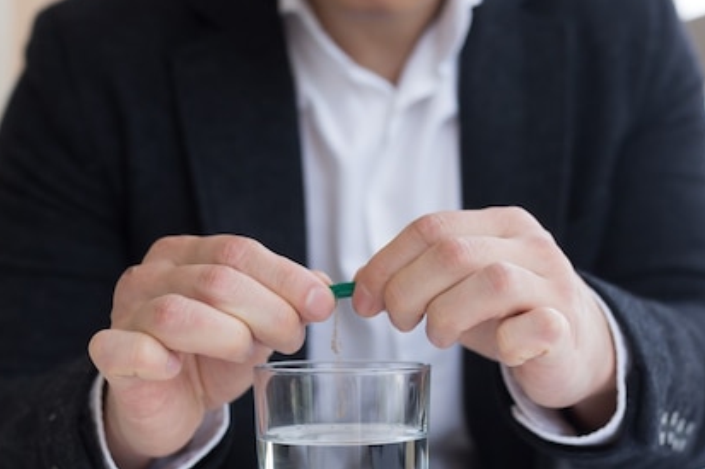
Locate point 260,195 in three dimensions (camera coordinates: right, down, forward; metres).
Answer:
(-0.09, -0.04, 1.11)

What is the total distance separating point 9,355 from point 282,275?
1.57 ft

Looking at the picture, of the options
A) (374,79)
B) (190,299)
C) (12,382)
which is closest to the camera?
(190,299)

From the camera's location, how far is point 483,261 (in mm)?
666

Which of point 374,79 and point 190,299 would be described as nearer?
point 190,299

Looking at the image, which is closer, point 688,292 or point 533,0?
point 688,292

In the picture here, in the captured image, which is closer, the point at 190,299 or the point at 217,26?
the point at 190,299

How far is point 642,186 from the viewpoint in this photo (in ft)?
3.72

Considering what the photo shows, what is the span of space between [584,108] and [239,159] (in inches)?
13.9

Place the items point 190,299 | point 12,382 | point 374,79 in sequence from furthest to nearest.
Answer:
point 374,79
point 12,382
point 190,299

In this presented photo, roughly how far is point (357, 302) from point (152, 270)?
132 millimetres

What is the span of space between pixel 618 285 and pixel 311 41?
0.39 metres

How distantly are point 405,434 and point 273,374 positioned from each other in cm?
8

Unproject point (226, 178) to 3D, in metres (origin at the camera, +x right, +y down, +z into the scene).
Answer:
(-0.12, -0.05, 1.12)

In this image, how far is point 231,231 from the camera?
1102 millimetres

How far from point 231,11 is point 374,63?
0.50 feet

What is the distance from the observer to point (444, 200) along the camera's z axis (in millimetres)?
1165

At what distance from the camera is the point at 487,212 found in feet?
2.30

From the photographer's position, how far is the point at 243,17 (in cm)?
118

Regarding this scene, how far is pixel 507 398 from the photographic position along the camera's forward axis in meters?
0.79

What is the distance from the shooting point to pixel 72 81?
1.16 metres

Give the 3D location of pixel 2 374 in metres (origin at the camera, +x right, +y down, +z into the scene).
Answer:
(-0.31, 0.12, 1.05)

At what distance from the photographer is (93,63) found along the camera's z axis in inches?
46.0
